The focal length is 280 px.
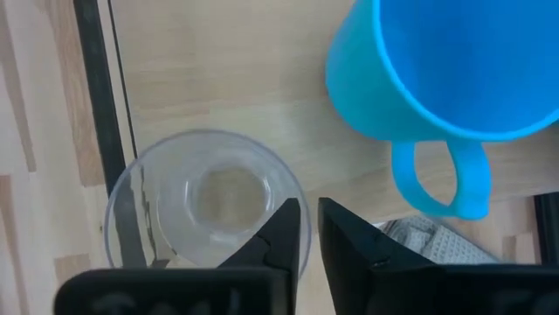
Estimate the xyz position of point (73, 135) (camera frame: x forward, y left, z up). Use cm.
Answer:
(31.3, 23.0, 2.7)

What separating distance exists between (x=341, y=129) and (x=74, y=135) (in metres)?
0.299

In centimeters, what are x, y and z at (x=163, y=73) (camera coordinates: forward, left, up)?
(17.6, 7.3, 5.4)

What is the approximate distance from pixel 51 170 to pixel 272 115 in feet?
0.933

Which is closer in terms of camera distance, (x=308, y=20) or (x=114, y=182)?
(x=114, y=182)

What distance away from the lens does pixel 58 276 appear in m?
0.315

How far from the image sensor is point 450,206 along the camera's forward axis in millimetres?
119

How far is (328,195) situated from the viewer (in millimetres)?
186

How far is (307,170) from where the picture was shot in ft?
0.605

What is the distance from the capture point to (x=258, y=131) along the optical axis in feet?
0.595

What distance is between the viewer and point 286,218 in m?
0.084

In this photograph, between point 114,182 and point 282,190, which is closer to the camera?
point 114,182

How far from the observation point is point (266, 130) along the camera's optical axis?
182 mm

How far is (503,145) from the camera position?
19.5 centimetres

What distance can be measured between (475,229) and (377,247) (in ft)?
1.204

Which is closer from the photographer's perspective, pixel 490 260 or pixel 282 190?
pixel 282 190

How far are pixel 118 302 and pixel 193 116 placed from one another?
0.501 feet
